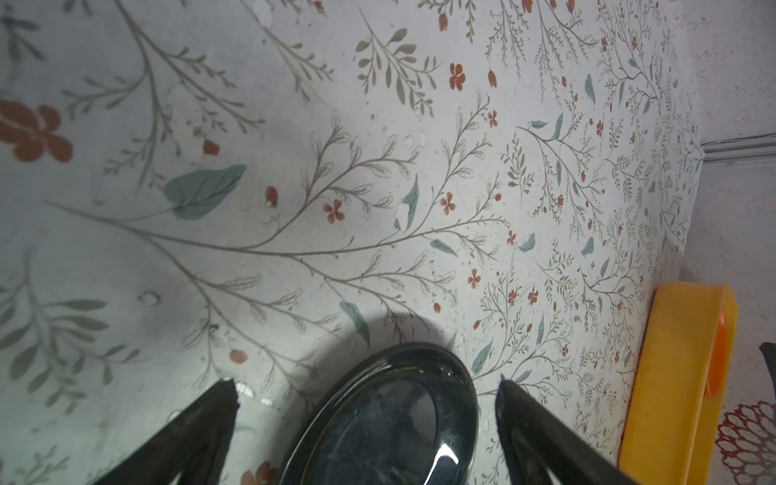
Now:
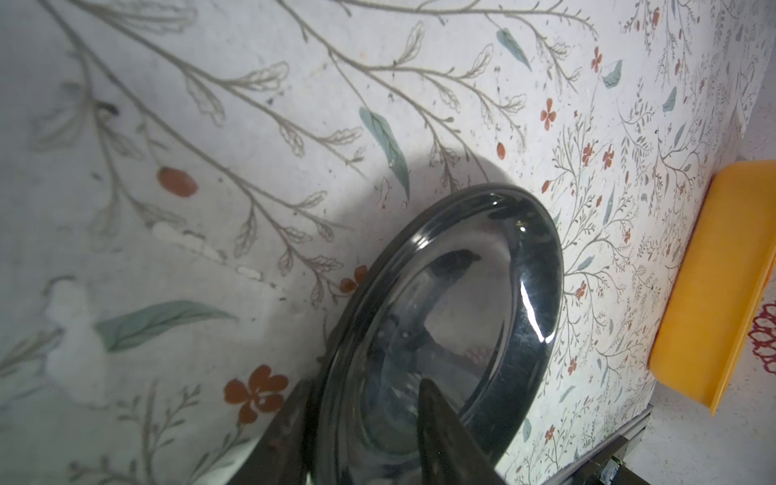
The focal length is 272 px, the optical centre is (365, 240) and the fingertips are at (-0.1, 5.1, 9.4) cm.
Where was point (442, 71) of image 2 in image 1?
[393, 271]
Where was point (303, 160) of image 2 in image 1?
[304, 335]
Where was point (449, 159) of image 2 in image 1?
[398, 319]
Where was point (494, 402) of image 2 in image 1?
out of view
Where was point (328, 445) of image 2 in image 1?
out of view
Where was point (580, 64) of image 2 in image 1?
[498, 243]
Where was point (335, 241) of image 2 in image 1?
[319, 378]
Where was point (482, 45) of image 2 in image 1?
[420, 251]
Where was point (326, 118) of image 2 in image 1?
[319, 310]
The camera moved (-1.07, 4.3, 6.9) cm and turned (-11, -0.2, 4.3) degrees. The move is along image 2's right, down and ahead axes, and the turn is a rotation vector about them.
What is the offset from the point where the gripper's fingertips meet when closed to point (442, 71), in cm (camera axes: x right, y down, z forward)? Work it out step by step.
Same point in image 1: (393, 271)
Lens distortion: small
Without the rotation = (393, 271) rotated by (11, 0.2, -4.3) degrees = (394, 216)
Disparity in y = 216 - 71 = 145 px
Pixels from centre = 216 - 240 = -24 px
Depth = (focal length · move down - pixels from centre · move ahead) / disparity = (272 · 4.3 - (-24) · 6.9) / 145 = (1169.6 - (-165.6)) / 145 = 1335.2 / 145 = 9.2 cm
Right of the camera ≈ 2.7 cm
Down from the camera ≈ -5.4 cm
From the fingertips = (right, down, depth) - fingertips = (2.7, -5.4, 9.2) - (-0.1, 5.1, 9.4) = (2.8, -10.5, -0.2) cm
Between the fingers? no
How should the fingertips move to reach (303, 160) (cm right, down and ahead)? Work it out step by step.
Same point in image 1: (304, 335)
Lens distortion: small, but non-square pixels can throw off triangulation
Depth by eye ≈ 8.0 cm
Right of the camera ≈ -1.8 cm
Down from the camera ≈ -2.2 cm
From the fingertips = (right, down, depth) - fingertips = (-1.8, -2.2, 8.0) - (-0.1, 5.1, 9.4) = (-1.7, -7.3, -1.4) cm
Between the fingers? no
